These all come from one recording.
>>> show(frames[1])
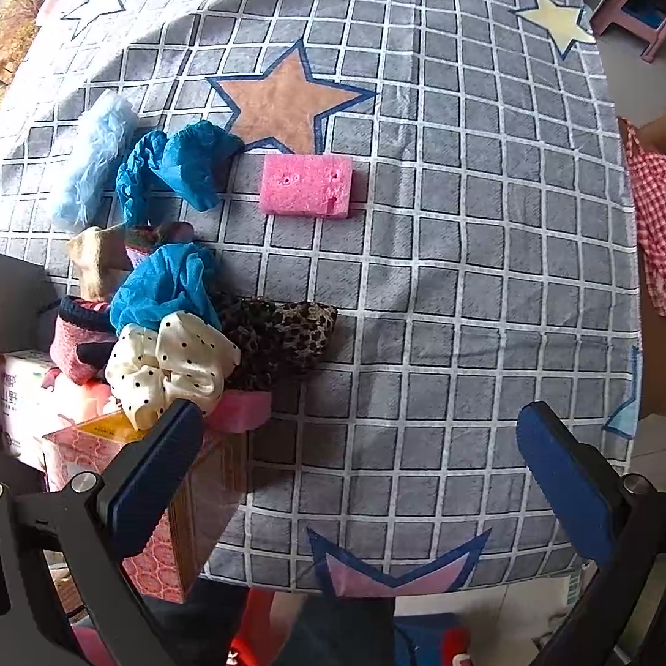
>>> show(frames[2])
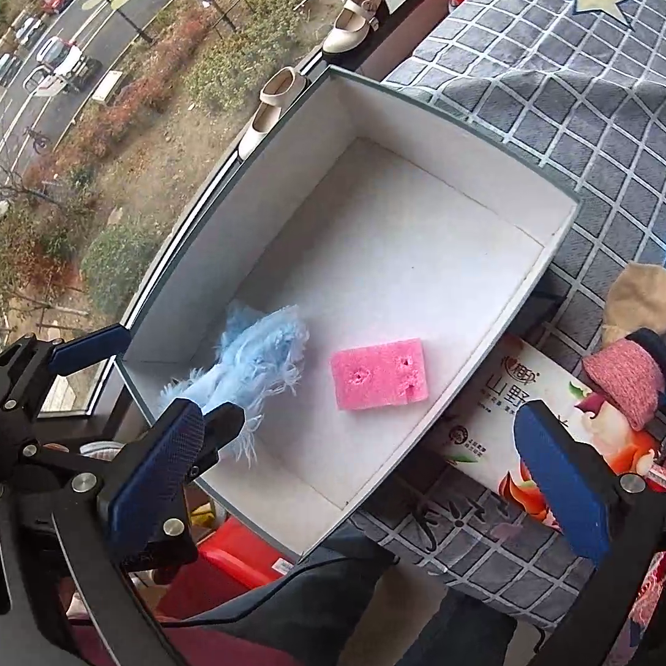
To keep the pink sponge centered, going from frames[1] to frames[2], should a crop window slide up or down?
down
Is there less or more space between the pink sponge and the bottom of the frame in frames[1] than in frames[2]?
more
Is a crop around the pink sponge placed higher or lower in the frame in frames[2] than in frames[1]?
lower
